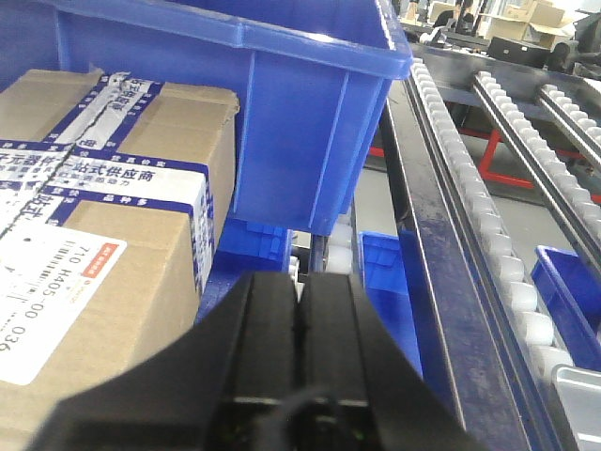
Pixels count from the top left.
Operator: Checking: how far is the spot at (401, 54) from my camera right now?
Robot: 30.3 centimeters
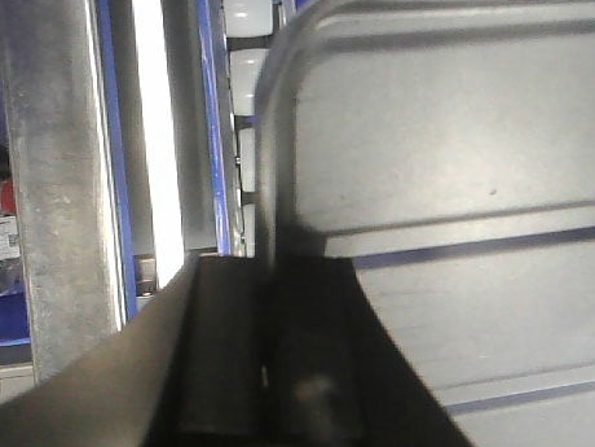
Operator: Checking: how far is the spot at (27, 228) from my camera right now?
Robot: 25.2 centimeters
